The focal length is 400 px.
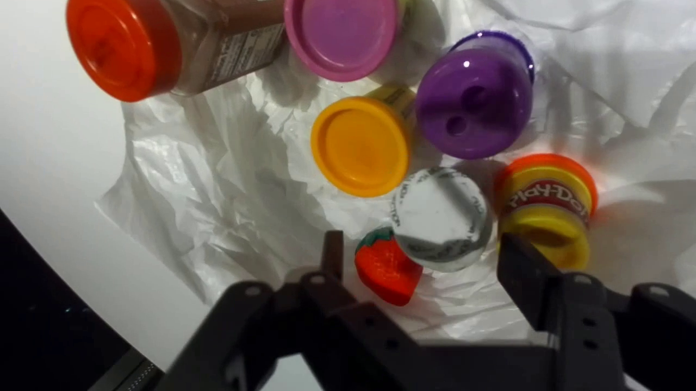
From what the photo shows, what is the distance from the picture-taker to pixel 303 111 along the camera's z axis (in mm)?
251

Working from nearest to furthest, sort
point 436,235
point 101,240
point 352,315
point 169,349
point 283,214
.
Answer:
point 352,315 → point 436,235 → point 283,214 → point 101,240 → point 169,349

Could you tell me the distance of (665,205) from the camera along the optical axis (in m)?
0.182

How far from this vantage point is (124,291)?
0.501 m

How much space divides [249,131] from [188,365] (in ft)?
0.669

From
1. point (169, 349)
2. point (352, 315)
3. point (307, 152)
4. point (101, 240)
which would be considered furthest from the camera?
point (169, 349)

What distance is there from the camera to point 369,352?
8.4 cm

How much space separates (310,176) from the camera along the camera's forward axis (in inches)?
10.63

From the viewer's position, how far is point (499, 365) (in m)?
0.089

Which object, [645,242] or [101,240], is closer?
[645,242]

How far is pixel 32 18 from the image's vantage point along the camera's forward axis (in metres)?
0.320

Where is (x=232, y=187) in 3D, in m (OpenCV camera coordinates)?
(-0.068, -0.006, 0.234)

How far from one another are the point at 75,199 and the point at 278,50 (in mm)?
341

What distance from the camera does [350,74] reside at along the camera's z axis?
0.175m

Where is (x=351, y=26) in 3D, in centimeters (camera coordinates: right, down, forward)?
(0.1, -7.2, 16.8)

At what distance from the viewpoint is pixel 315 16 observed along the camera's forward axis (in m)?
0.172

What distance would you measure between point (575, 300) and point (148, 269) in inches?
17.69

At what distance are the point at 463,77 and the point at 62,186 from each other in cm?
45.3

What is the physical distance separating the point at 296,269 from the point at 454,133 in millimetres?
133

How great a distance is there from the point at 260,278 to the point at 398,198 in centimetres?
9.5

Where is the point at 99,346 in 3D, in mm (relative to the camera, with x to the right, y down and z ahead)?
(-415, 247, 662)

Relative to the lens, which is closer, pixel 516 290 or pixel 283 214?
pixel 516 290

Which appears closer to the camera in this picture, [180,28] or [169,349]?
[180,28]
